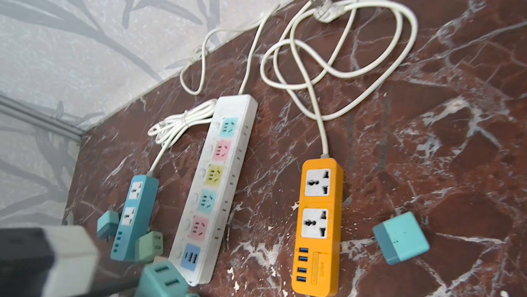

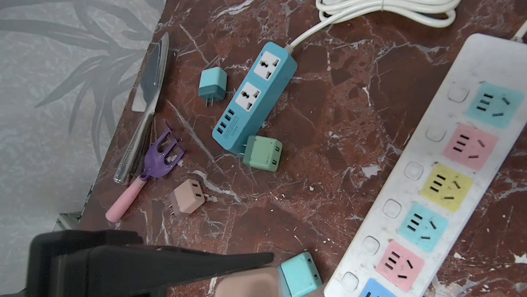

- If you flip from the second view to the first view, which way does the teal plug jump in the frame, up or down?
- down
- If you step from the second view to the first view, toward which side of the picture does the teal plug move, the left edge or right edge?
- right edge
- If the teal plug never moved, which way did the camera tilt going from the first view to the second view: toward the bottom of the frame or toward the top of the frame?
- toward the bottom of the frame
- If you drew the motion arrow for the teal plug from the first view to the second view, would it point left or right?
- left
